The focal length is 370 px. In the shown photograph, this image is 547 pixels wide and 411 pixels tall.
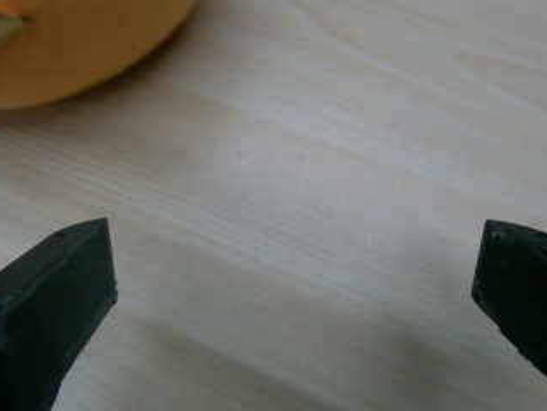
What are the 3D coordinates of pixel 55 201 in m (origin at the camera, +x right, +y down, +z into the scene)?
(-0.073, -0.001, 0.122)

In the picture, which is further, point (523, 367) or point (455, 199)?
point (455, 199)

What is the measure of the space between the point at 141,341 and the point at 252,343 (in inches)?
1.27

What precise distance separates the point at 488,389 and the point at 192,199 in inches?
4.14

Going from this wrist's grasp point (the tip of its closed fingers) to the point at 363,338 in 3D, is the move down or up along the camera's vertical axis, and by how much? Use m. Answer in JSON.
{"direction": "down", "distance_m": 0.033}

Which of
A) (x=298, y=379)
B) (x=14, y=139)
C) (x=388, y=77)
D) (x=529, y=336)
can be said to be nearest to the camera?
(x=529, y=336)

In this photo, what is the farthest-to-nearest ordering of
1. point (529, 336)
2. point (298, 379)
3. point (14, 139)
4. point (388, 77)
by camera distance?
point (388, 77)
point (14, 139)
point (298, 379)
point (529, 336)

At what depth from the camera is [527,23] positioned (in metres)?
0.169

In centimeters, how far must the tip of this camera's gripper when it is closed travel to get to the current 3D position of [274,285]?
1.9

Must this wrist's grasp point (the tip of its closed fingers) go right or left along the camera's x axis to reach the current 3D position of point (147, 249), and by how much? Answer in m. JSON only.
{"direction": "left", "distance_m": 0.045}

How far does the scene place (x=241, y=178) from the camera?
129 mm

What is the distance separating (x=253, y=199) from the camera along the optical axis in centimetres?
12.7

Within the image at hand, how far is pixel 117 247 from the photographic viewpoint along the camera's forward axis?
11.7 cm

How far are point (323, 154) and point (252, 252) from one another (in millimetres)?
45

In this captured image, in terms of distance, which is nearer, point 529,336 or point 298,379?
point 529,336

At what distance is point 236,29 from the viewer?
158 millimetres

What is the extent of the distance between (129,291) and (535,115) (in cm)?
16.3

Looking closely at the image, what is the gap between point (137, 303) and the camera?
110mm

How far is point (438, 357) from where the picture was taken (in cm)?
10.9

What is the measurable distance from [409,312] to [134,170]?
101mm

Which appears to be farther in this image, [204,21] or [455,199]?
[204,21]

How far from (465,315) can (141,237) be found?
0.104 metres

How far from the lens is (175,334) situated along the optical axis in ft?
0.352

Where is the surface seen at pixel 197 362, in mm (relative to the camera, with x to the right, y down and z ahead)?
(-22, 45, 105)

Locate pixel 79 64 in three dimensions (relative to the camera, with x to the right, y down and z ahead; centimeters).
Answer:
(-6.3, -4.6, 11.7)

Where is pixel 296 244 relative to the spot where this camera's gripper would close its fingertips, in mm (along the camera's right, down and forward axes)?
(2, 6, 8)

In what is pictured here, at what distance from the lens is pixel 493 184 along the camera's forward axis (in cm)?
13.4
